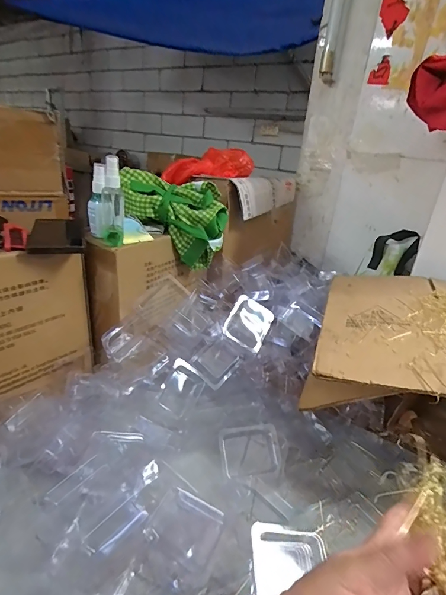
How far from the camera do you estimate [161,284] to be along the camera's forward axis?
2.214ft

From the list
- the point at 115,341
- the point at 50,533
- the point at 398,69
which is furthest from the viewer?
the point at 398,69

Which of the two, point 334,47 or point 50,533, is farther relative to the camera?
point 334,47

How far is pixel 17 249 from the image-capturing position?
1.637 ft

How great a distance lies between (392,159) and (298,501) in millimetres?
784

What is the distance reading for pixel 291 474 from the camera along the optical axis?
1.633 ft

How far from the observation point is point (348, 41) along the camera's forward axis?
811 millimetres

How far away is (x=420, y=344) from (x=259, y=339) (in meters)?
0.255

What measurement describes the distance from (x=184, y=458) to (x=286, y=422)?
19.5 centimetres

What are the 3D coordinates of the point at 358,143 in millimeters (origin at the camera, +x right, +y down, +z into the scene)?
(346, -394, 862)

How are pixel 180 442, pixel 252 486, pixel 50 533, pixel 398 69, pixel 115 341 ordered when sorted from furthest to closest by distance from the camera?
pixel 398 69 > pixel 115 341 > pixel 180 442 > pixel 252 486 > pixel 50 533

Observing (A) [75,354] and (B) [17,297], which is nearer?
(B) [17,297]

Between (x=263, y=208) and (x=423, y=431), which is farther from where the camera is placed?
(x=263, y=208)

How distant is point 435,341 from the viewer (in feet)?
1.541

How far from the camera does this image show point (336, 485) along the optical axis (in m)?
0.495

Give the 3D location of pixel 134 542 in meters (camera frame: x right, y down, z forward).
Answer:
(-0.103, 0.284, 0.394)

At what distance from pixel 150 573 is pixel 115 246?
0.442 m

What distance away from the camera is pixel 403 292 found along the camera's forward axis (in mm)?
613

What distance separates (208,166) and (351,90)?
0.411 metres

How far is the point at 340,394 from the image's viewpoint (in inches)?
19.69

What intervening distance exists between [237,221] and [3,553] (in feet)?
2.183

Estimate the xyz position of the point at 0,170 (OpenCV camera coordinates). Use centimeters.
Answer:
(-44.3, -25.2, 67.6)

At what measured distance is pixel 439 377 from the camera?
0.407m
